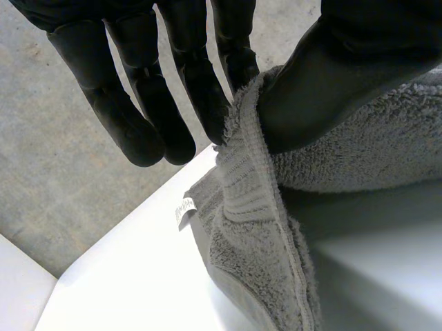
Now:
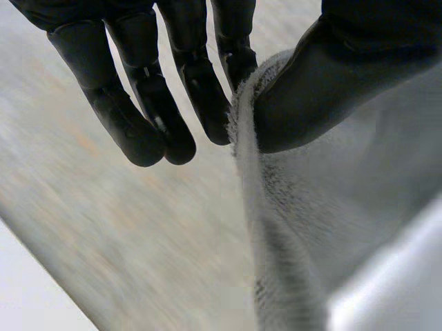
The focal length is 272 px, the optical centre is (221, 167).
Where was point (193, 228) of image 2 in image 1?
[54, 114]
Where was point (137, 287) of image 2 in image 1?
out of view
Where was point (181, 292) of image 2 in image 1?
[40, 168]
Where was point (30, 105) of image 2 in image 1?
out of view
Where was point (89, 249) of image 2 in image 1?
out of view
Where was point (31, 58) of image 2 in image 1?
out of view
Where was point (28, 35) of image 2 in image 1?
out of view
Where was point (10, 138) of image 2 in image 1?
out of view
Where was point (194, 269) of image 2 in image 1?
[54, 150]
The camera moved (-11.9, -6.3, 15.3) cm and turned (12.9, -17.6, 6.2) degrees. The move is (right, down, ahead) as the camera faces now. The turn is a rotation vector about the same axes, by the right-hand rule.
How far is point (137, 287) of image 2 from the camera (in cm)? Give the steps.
Match in image 1: out of view, so can't triangulate
Estimated depth: about 52.4 cm
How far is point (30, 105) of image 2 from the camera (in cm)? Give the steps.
Match in image 1: out of view, so can't triangulate
Estimated depth: about 55.7 cm
